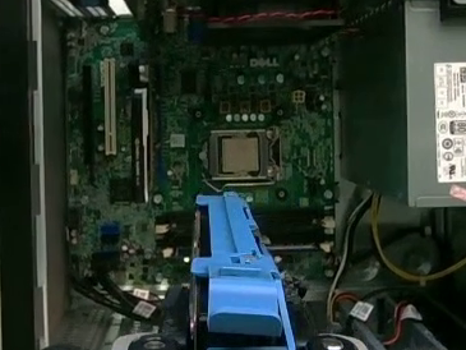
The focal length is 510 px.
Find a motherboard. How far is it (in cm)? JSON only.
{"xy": [179, 118], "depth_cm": 46.1}
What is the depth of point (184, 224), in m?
0.455
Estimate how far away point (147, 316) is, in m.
0.393
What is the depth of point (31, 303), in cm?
30.4
